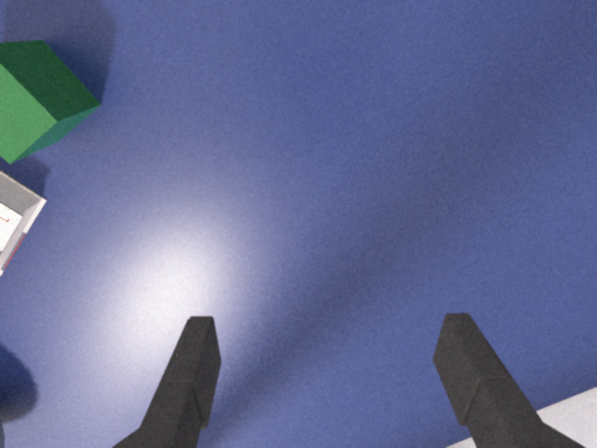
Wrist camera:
<question>camera to the block at (37,99) distance pls
a: 35 cm
b: 54 cm
c: 15 cm
d: 23 cm</question>
<answer>c</answer>
<question>Along the camera's viewing axis, how much farther is the spot at (329,339) than the spot at (145,161)?
a: 4 cm
b: 7 cm</question>
<answer>b</answer>
<question>what is distance of the spot at (575,245) to the camera
a: 22 cm
b: 40 cm</question>
<answer>a</answer>
<question>which is nearer, the spot at (270,7) or the spot at (24,278)
a: the spot at (270,7)
b: the spot at (24,278)</question>
<answer>a</answer>
<question>Of the spot at (442,135) and the spot at (332,317), which is a longer way from the camera?
a: the spot at (332,317)
b: the spot at (442,135)</question>
<answer>a</answer>
